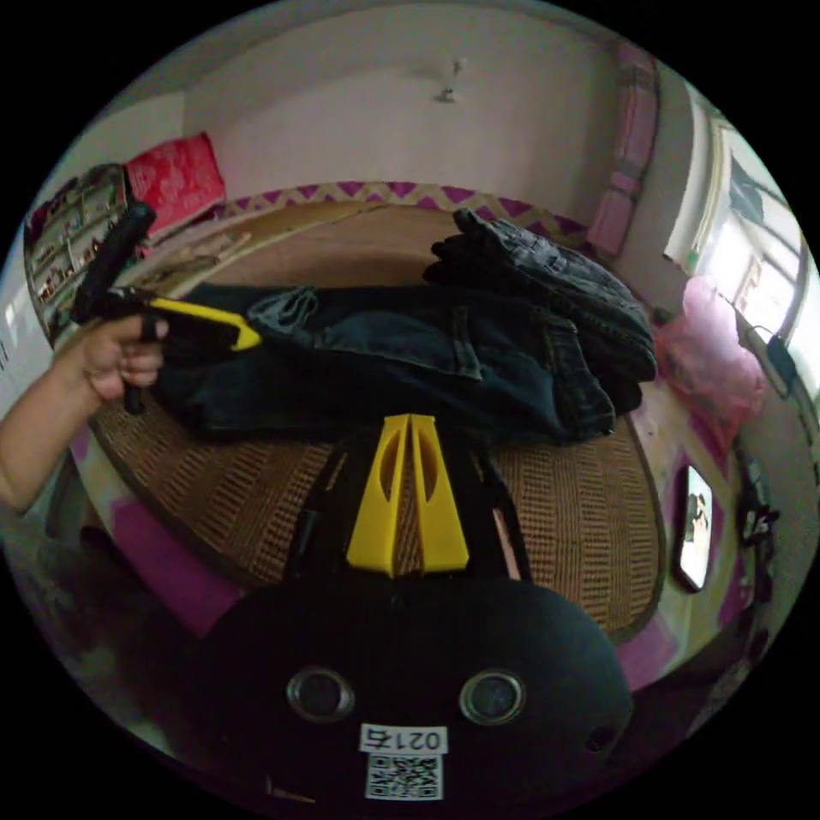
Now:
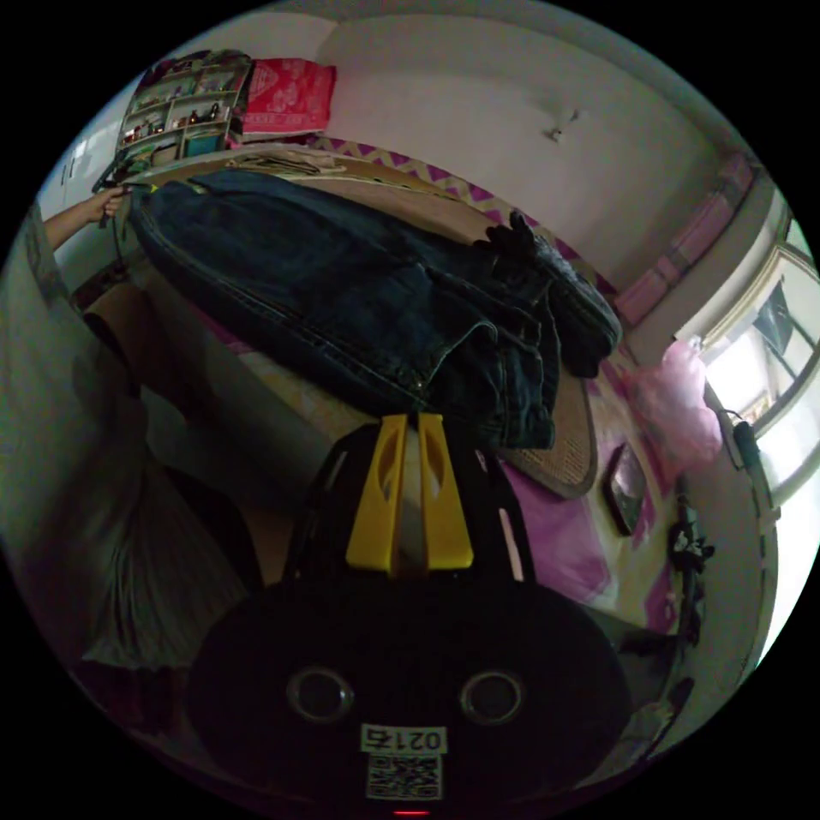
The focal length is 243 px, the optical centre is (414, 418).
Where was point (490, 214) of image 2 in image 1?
[423, 204]
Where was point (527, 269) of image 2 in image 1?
[506, 289]
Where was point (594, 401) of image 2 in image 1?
[641, 430]
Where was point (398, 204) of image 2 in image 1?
[315, 254]
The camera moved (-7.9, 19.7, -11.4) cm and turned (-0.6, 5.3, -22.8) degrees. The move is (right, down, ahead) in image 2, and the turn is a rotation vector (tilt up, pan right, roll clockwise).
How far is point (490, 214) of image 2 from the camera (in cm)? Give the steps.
In image 1: (423, 204)
Lens distortion: too large to triangulate
Depth by eye ≈ 160.6 cm
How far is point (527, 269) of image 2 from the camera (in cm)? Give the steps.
In image 1: (506, 289)
Lens distortion: too large to triangulate
Depth by eye ≈ 45.1 cm
